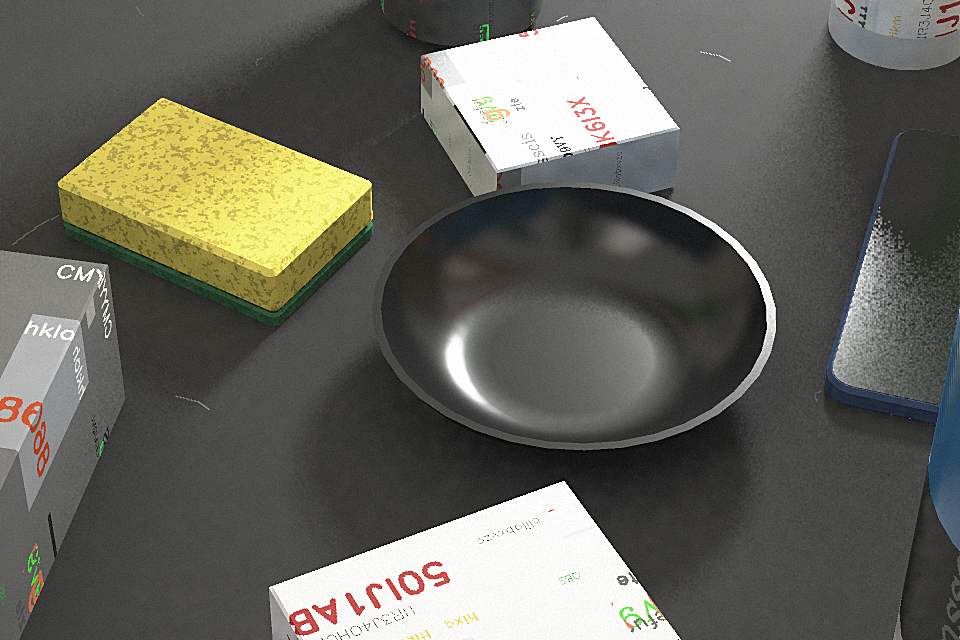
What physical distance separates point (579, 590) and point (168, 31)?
1.333 ft

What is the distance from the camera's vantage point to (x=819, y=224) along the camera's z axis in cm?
83.6

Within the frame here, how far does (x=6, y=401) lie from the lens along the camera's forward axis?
2.220 ft

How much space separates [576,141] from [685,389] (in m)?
0.11

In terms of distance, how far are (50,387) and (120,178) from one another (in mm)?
146

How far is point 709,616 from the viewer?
69.7cm

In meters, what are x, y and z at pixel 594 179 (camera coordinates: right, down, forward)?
(0.041, -0.051, 0.833)

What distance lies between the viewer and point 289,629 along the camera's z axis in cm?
58.9

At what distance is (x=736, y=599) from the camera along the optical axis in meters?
0.70

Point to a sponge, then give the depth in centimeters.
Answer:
(217, 210), 79.9 centimeters

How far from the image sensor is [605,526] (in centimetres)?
72.4

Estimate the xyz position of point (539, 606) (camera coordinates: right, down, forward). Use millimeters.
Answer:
(15, 74, 591)

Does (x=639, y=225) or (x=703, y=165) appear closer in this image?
(x=639, y=225)

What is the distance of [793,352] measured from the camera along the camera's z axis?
785 millimetres

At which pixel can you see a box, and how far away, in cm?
(548, 112), 83.9 cm

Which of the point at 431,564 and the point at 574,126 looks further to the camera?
the point at 574,126

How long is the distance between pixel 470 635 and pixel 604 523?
0.487 ft

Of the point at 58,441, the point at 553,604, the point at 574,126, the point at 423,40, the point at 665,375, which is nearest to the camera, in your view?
the point at 553,604

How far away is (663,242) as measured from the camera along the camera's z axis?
803 millimetres
